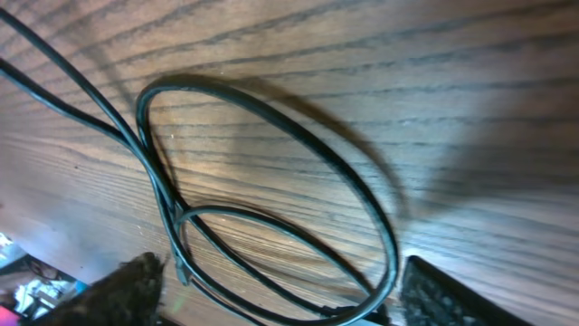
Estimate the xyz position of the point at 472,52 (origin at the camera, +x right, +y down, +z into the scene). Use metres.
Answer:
(0.040, -0.024, 0.063)

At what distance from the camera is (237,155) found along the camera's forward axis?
12.2cm

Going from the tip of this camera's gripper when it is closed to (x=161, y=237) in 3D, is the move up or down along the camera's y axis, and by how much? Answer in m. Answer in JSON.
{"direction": "down", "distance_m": 0.025}

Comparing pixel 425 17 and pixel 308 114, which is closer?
pixel 425 17

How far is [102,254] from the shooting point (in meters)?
0.377

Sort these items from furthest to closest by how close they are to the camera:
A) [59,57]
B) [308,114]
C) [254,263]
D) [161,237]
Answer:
[161,237] → [254,263] → [59,57] → [308,114]

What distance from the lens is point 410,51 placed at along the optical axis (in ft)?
0.224

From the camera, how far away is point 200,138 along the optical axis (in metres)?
0.125

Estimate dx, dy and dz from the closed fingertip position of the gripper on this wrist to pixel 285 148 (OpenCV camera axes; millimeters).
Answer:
(0, -40, 12)

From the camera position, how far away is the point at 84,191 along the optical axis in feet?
0.796

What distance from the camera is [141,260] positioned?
8.2cm

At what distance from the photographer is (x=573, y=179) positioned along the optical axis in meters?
0.071

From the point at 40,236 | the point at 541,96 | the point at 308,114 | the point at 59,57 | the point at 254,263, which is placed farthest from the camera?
the point at 40,236

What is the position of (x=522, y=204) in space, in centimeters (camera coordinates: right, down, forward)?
(6.5, 1.2, 8.1)

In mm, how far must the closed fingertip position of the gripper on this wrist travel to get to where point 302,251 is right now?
56

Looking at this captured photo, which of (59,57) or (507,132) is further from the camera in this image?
(59,57)

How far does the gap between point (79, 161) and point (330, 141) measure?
19.3cm

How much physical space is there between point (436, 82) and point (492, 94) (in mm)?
12

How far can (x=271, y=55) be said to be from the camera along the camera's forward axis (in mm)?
85

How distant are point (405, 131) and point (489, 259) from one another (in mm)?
57

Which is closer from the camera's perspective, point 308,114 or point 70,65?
point 308,114

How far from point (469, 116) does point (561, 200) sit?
34mm

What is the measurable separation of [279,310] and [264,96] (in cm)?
18.2

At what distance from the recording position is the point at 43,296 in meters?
1.974

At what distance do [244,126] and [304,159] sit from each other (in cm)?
2.5

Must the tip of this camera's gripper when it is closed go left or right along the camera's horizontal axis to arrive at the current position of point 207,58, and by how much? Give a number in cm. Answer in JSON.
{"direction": "left", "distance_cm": 2.6}

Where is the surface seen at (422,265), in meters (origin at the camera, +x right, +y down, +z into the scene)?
(0.039, 0.030, 0.084)
